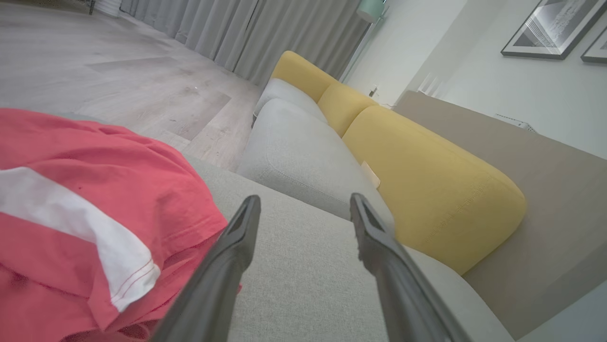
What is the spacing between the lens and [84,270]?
0.175 m

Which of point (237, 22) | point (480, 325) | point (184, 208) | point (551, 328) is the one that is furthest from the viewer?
point (237, 22)

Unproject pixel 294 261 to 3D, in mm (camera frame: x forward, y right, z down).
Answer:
(327, -12, 113)

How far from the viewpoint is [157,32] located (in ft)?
9.417

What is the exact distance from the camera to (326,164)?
838mm

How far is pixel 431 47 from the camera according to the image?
1.726m

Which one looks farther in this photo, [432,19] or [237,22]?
[237,22]

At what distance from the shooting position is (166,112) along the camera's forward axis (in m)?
1.300

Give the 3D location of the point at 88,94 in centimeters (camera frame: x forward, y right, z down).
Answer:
(103.9, -100.4, -40.6)

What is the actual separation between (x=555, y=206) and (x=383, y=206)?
56.1cm

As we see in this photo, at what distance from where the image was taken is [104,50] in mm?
1521

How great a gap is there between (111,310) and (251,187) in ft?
1.030

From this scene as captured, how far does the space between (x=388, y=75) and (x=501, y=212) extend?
179.7 centimetres

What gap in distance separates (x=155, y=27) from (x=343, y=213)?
3705mm

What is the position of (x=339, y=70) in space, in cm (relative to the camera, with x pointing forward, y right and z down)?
(348.7, 54.4, -167.7)

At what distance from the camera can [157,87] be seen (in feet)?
4.933

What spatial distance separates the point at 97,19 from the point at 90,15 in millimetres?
59

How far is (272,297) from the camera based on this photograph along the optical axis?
26.4 cm

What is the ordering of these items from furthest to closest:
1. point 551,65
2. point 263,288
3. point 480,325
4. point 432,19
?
point 432,19 → point 551,65 → point 480,325 → point 263,288

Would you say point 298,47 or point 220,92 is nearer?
point 220,92

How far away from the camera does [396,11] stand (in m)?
2.644

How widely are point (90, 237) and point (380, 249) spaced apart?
0.215 metres
